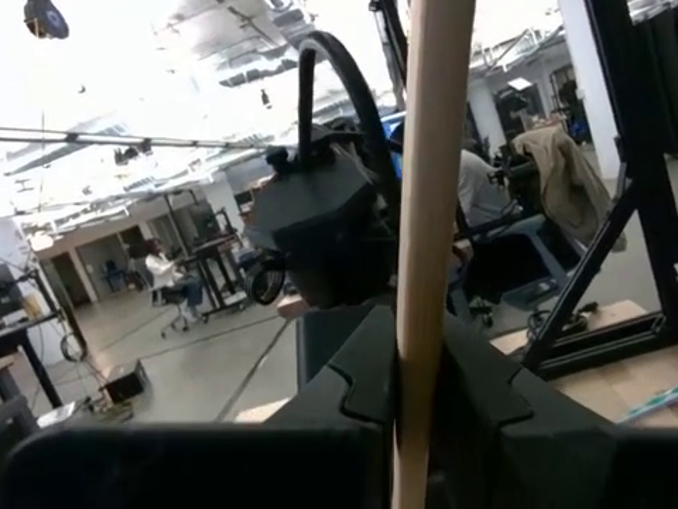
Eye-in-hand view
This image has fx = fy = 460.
Can you tell me whether the spot at pixel x=54, y=88 or the spot at pixel x=221, y=208 is closer to the camera? Answer in a sentence.
=> From the camera's viewpoint, the closer of the spot at pixel x=54, y=88 and the spot at pixel x=221, y=208 is the spot at pixel x=54, y=88.
quick check: the spot at pixel x=346, y=157 or the spot at pixel x=175, y=157 closer to cam? Answer in a sentence.
=> For the spot at pixel x=346, y=157 versus the spot at pixel x=175, y=157, closer to the camera is the spot at pixel x=346, y=157.
Which lies at a shorter distance from the camera: the spot at pixel x=82, y=301 or the spot at pixel x=674, y=50? Answer in a sentence.
=> In this photo, of the spot at pixel x=82, y=301 and the spot at pixel x=674, y=50, the one closer to the camera is the spot at pixel x=674, y=50.
Work out how far the spot at pixel x=76, y=259 is from the camera's viewpoint. Answer in a sentence.
=> The camera sees the spot at pixel x=76, y=259 at a depth of 5.1 meters.
how far is the spot at pixel x=674, y=50 from the spot at pixel x=54, y=88 in real life
Answer in a sentence.
=> A string stretched from the spot at pixel x=54, y=88 to the spot at pixel x=674, y=50 would measure 5.6 meters.
I'm wondering how far the spot at pixel x=346, y=157 is from the spot at pixel x=76, y=259. Answer in a sentence.
=> The actual distance between the spot at pixel x=76, y=259 and the spot at pixel x=346, y=157 is close to 5.6 meters.
Any idea how far the spot at pixel x=82, y=301 is from the spot at pixel x=221, y=208? Answer in a sentence.
=> The distance from the spot at pixel x=82, y=301 to the spot at pixel x=221, y=208 is 1.8 meters.
